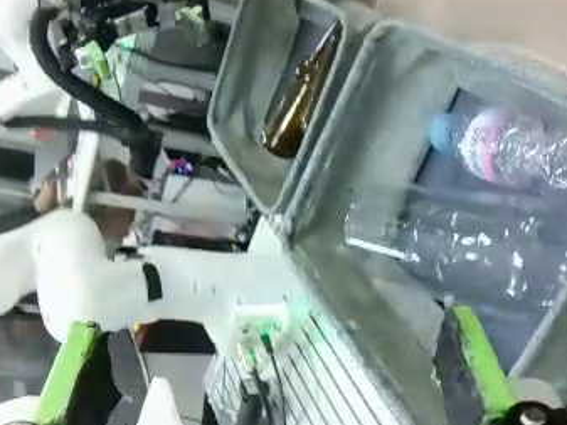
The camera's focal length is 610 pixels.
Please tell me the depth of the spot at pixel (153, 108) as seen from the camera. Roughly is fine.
It's roughly 2.37 m from the lens.
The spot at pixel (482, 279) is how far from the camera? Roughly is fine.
About 0.47 m from the camera.
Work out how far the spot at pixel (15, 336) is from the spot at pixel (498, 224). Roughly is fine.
Looks like 4.06 m.
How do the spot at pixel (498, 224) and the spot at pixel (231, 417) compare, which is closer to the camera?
The spot at pixel (498, 224) is closer.
